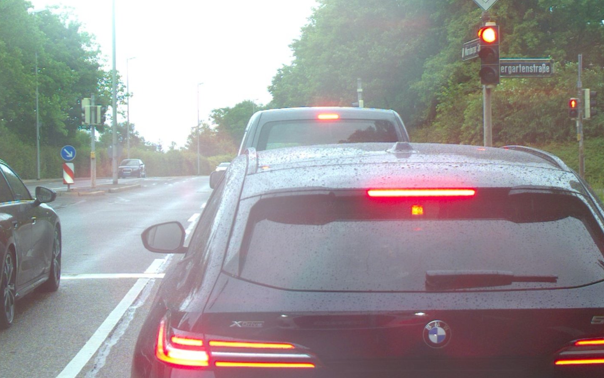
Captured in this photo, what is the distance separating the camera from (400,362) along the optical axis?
4160mm

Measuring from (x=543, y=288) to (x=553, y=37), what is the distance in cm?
5432

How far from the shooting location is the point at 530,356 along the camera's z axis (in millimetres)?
4180

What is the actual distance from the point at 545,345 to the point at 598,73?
4827cm

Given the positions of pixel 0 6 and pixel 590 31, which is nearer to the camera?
pixel 590 31

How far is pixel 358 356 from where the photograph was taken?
4.20 meters

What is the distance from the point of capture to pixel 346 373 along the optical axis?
4.19 meters

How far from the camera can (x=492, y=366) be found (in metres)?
4.14

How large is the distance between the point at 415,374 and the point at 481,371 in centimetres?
20

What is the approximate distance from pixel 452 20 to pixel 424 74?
404cm

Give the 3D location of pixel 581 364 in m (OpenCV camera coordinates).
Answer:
(0.82, 0.51, 4.28)

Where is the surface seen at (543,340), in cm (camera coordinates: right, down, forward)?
(70, 43, 420)

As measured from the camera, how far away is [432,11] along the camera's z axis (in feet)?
213

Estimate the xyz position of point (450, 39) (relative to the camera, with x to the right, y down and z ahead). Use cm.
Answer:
(710, -711, 6921)

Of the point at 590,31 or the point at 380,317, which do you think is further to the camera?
the point at 590,31

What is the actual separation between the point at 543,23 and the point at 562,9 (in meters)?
0.96

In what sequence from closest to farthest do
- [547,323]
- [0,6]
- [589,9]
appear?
[547,323]
[589,9]
[0,6]

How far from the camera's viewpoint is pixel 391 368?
4.19 m

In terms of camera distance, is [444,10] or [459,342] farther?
[444,10]

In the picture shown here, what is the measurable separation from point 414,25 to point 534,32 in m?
9.23

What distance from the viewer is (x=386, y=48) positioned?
65.1m

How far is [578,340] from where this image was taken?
4159 mm

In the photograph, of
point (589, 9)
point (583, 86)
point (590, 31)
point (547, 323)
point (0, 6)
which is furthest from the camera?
point (0, 6)
